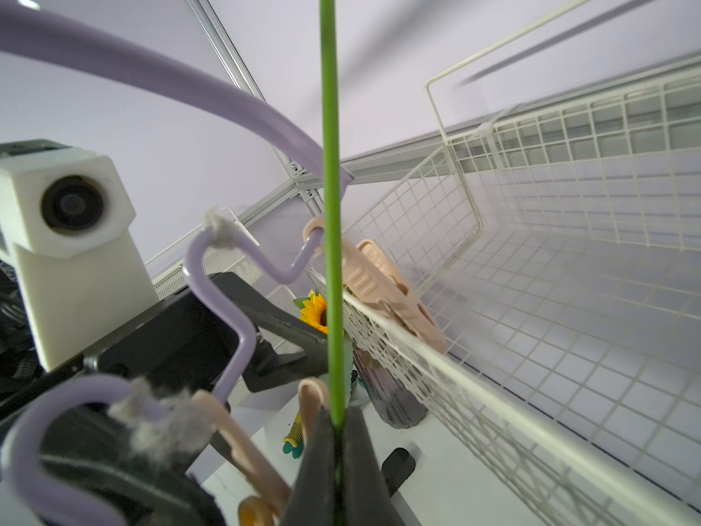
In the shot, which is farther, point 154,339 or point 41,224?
point 154,339

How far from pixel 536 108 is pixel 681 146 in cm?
7.1

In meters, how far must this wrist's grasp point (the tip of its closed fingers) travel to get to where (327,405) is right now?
0.02

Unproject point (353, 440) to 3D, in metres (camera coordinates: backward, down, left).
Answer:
(-0.077, 0.043, 0.000)

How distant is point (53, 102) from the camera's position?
0.48 m

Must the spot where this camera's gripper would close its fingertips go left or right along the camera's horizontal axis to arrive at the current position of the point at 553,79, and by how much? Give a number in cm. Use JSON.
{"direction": "right", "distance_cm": 12.6}

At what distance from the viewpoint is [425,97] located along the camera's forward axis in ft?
0.86

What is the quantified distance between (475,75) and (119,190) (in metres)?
0.23

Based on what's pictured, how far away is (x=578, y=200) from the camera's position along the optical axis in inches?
8.42

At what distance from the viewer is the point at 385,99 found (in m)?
0.31

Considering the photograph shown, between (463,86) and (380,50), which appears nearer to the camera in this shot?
(463,86)

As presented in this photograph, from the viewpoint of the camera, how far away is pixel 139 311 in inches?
5.57

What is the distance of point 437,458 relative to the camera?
1.491 ft

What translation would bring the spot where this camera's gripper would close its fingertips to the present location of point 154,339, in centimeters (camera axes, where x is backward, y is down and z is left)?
(-3.3, -1.6, 8.4)

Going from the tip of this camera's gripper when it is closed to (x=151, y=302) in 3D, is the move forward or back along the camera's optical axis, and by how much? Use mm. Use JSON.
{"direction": "forward", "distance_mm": 51}

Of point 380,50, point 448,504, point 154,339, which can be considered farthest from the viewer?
point 448,504

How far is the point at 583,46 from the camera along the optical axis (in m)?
0.16

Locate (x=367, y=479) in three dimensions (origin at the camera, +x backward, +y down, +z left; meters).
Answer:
(-0.066, 0.045, -0.003)

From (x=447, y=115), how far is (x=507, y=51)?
6.9 cm

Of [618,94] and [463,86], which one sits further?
[463,86]

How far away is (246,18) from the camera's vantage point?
0.45 metres

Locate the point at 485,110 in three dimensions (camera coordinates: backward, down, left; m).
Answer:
(-0.228, -0.108, -0.102)

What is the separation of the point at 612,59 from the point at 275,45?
1.387 ft

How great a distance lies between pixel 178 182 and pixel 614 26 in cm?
64.8

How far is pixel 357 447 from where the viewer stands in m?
0.07

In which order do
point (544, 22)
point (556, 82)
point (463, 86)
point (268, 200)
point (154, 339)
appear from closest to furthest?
point (154, 339), point (544, 22), point (556, 82), point (463, 86), point (268, 200)

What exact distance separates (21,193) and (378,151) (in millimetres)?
325
